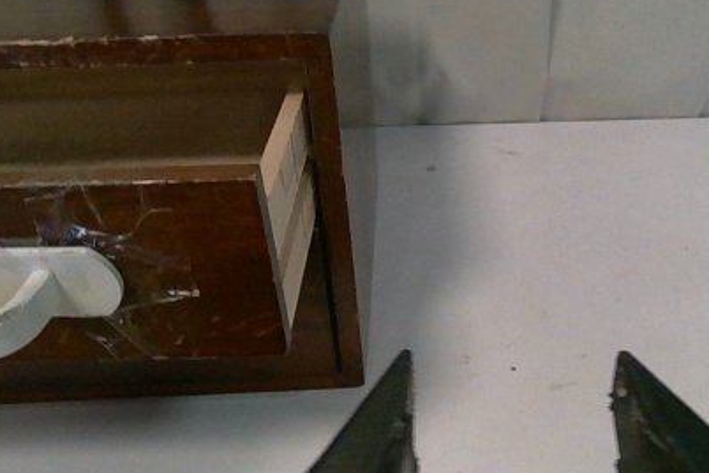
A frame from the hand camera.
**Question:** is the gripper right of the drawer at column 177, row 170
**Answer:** yep

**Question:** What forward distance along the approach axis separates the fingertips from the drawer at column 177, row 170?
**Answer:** approximately 5.1 inches

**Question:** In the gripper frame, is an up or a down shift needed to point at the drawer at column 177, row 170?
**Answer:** down

